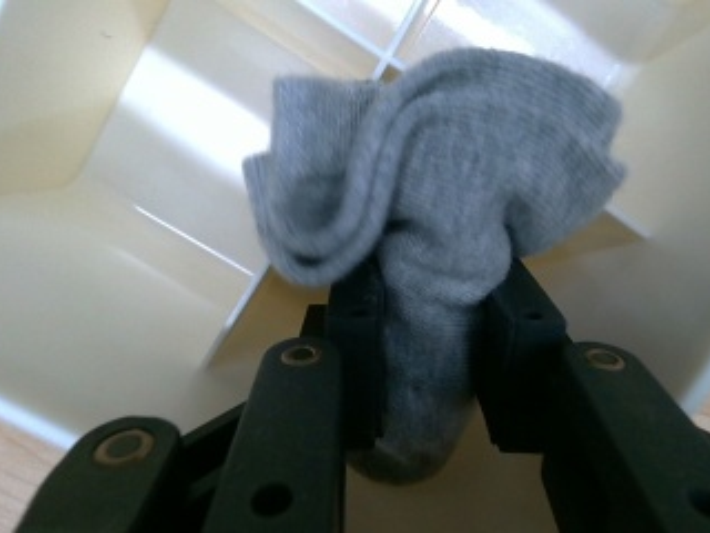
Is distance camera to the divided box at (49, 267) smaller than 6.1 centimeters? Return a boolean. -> false
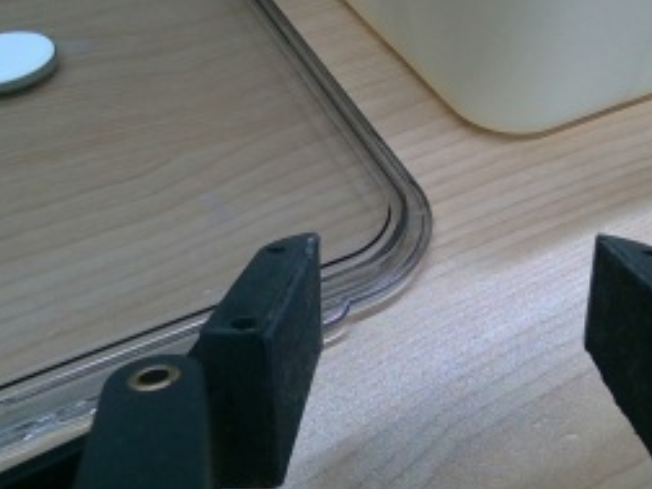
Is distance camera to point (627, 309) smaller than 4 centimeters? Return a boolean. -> false
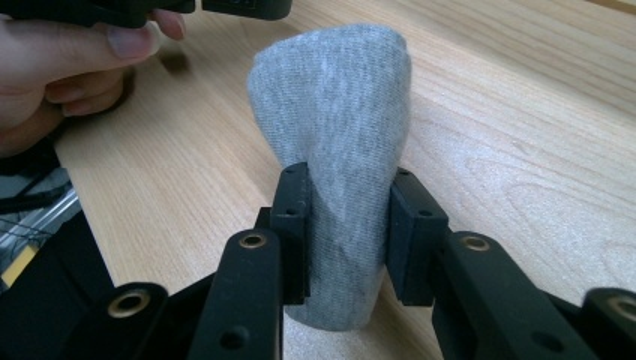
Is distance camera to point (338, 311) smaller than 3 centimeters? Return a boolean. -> false
